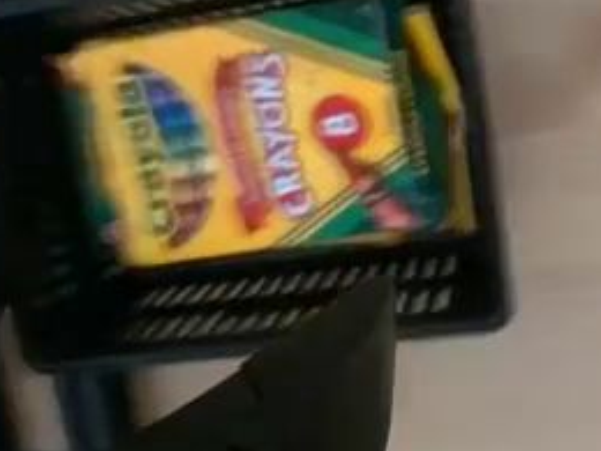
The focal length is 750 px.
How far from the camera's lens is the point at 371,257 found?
0.258 meters

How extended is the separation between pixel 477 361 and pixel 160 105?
15.0cm

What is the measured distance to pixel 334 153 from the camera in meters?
0.240

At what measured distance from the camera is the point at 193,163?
10.18 inches

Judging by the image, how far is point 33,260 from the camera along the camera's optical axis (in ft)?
0.921

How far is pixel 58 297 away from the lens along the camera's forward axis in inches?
11.19

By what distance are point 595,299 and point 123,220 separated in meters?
0.173

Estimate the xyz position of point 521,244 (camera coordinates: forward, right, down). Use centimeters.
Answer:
(27.1, 8.2, 0.7)

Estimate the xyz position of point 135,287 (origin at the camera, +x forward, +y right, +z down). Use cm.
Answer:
(28.9, -5.7, 2.2)

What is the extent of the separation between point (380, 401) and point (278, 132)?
0.518 feet

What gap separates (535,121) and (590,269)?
0.060 meters

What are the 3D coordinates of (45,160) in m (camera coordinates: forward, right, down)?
(0.285, -0.087, -0.023)

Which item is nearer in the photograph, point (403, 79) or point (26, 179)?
point (403, 79)

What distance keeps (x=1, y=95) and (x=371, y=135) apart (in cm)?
13.0

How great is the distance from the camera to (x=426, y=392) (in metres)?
0.297

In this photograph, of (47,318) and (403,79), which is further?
(47,318)

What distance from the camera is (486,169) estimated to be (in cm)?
22.4

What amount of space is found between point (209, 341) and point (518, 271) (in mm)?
113

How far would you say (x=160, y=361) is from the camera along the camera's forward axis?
266mm

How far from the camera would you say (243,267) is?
0.903ft
